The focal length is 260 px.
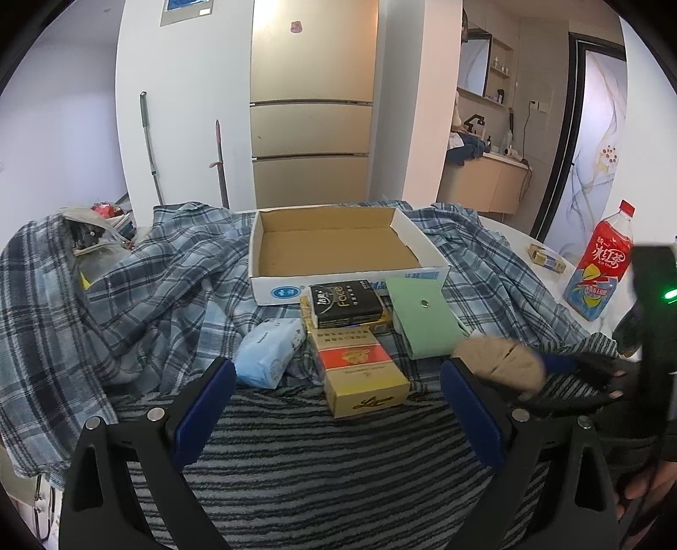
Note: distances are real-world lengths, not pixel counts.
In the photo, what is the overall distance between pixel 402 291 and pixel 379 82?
5.378ft

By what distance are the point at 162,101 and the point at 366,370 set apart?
1.749m

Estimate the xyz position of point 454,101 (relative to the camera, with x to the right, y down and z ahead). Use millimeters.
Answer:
(617, -975, 1023)

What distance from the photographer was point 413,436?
16.2cm

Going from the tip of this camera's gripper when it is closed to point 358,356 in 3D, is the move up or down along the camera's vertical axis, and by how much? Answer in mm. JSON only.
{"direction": "down", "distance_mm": 21}

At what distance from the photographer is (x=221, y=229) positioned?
0.423m

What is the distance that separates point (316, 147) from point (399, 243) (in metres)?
0.813

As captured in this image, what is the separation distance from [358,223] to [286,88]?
2.668 feet

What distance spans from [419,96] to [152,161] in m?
1.591

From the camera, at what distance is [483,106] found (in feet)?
4.641

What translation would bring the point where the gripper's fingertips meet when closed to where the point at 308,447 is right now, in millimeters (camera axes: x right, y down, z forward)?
(-19, 70, 14)

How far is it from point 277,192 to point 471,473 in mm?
1174

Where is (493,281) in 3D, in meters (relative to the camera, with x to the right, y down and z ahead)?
(0.230, -0.007, 0.339)

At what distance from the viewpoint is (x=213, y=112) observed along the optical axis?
44.82 inches

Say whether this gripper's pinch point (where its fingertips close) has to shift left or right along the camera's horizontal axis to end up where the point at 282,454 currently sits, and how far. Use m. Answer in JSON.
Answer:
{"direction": "left", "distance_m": 0.035}

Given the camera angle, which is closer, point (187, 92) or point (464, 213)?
point (464, 213)

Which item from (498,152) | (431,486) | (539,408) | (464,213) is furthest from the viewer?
(498,152)

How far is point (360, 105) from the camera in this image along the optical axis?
0.923 m

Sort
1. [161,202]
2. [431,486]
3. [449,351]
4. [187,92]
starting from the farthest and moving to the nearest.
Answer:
[161,202]
[187,92]
[449,351]
[431,486]

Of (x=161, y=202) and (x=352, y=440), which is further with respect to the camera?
(x=161, y=202)

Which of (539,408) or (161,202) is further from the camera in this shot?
(161,202)

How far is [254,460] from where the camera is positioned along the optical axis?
0.419ft

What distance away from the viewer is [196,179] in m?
1.367

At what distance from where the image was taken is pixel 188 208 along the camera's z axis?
40.0cm

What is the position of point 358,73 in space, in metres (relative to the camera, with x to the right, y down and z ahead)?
(0.083, -0.892, 0.822)

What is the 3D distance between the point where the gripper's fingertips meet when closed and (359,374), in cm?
6.1

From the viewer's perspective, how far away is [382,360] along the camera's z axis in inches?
7.78
